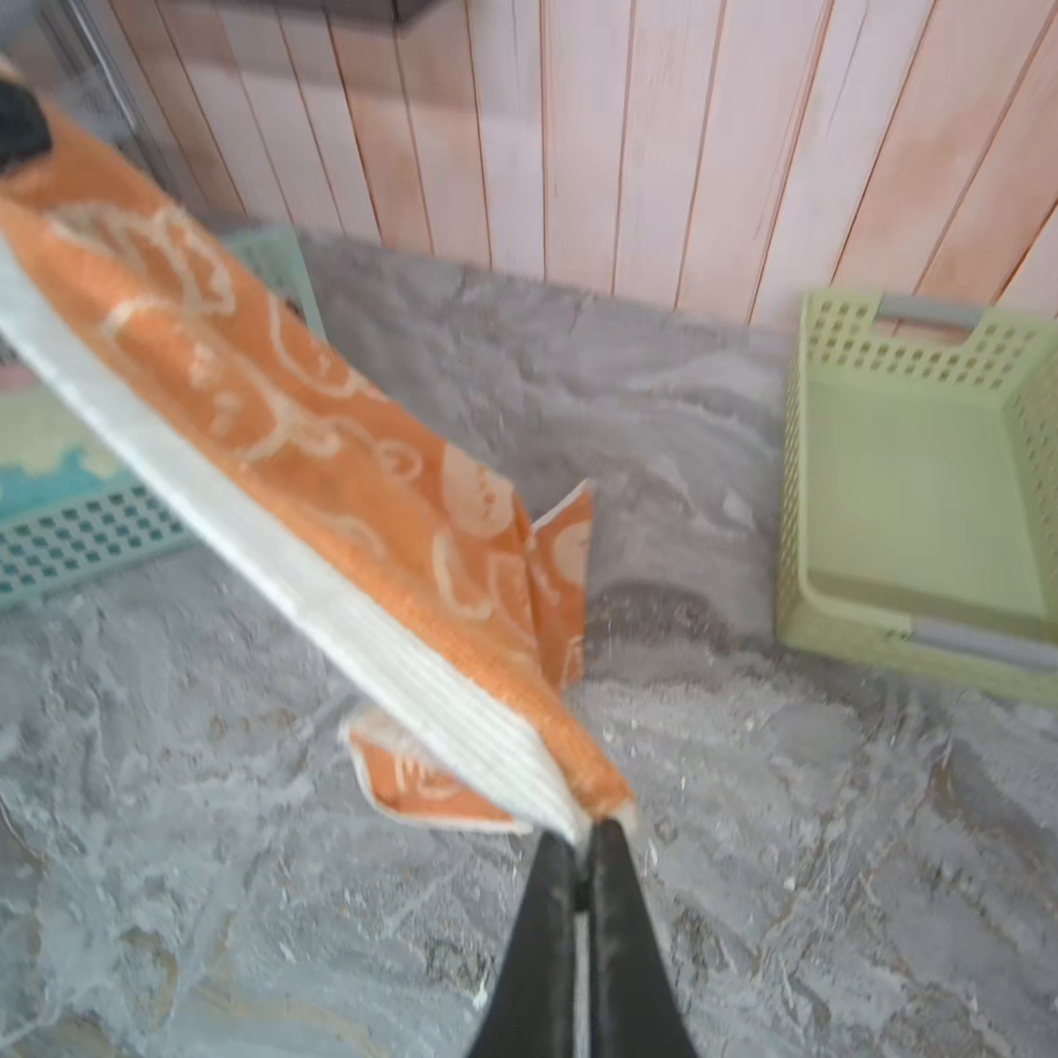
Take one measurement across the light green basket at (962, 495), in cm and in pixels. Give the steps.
Physical size ~ 29.0 cm
Edges: (968, 684), (1005, 311)
Apparent size = sqrt((1005 - 968)**2 + (684 - 311)**2) = 375 px
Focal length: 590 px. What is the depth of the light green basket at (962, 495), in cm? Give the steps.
Depth = focal length * physical size / apparent size = 590 * 29.0 / 375 = 45.6 cm
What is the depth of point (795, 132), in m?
0.48
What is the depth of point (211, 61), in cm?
59.2
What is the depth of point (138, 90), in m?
0.64
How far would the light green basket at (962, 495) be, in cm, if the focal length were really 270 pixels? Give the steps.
Depth = focal length * physical size / apparent size = 270 * 29.0 / 375 = 20.9 cm
